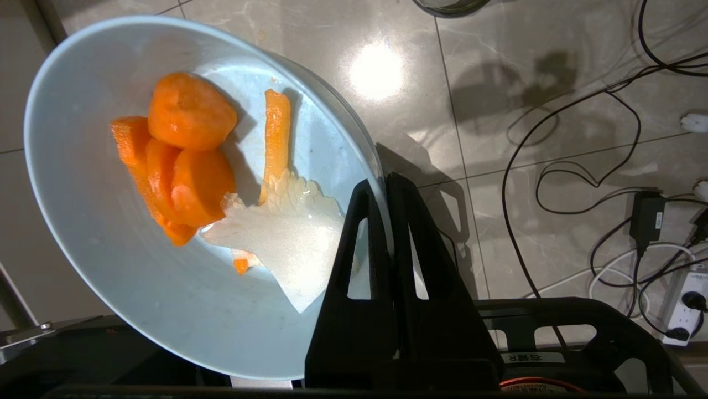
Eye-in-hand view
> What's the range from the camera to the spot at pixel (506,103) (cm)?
82.6 centimeters
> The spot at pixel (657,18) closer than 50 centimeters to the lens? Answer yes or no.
no
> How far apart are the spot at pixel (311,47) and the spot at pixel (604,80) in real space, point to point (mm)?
669 millimeters
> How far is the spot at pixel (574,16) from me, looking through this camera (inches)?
29.3 inches
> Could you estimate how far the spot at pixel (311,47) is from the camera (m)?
0.871 meters
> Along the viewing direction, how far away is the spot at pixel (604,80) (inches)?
30.4 inches
